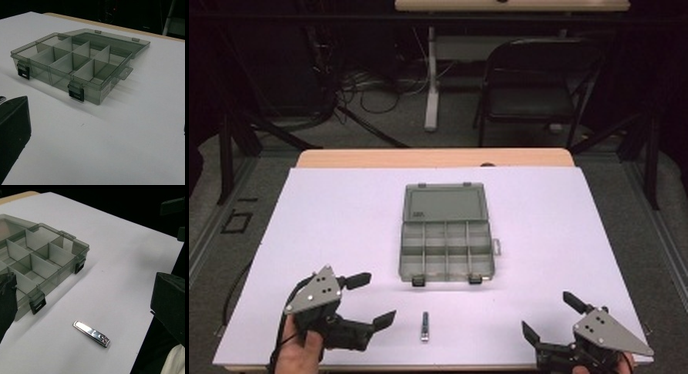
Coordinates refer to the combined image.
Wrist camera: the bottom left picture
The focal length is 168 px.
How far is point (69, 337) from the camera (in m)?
0.236
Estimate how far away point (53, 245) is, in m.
0.318
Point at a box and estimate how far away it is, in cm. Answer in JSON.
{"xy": [6, 254], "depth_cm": 33.6}
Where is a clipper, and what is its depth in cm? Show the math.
Position in the image: (92, 334)
Opposite edges: (75, 321), (109, 344)
Span in the image = sqrt((109 - 75)**2 + (344 - 321)**2) = 41 px
Physical span ~ 5.8 cm
Depth = focal length * physical span / span in the image = 168 * 5.8 / 41 = 23.8 cm
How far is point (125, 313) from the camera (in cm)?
27.9
